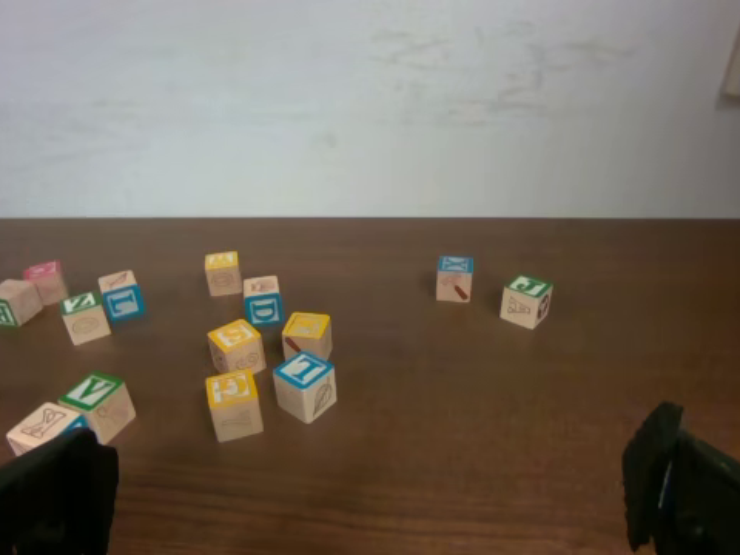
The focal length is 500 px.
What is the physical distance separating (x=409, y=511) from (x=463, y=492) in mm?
33

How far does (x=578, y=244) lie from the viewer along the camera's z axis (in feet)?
1.817

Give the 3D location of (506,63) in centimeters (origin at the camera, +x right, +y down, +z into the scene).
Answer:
(14.4, -22.6, 53.4)

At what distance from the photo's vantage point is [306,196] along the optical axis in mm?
621

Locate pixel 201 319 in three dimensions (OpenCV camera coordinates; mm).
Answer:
(-150, 38, 438)

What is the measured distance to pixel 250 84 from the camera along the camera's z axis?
558mm

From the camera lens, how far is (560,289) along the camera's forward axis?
1.555 feet

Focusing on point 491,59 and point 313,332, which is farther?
point 491,59

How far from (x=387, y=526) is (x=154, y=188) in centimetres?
51.9

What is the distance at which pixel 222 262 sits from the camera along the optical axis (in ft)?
1.527

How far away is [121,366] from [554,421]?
0.321 metres

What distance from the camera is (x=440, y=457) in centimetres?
30.6

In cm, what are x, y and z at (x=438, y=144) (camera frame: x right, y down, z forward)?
(7.8, -15.4, 58.2)

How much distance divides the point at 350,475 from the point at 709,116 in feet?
1.763

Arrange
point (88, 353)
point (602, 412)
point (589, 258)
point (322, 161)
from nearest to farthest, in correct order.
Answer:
point (602, 412) < point (88, 353) < point (589, 258) < point (322, 161)

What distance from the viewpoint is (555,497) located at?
11.08 inches

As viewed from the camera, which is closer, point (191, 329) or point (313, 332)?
point (313, 332)

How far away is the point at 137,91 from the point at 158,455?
0.440 m

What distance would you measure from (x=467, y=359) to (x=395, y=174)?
0.288 m

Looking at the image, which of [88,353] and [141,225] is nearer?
[88,353]

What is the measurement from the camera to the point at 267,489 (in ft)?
0.939

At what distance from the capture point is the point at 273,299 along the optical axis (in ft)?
1.379

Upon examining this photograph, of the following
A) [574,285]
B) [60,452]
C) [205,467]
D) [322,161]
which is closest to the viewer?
[60,452]
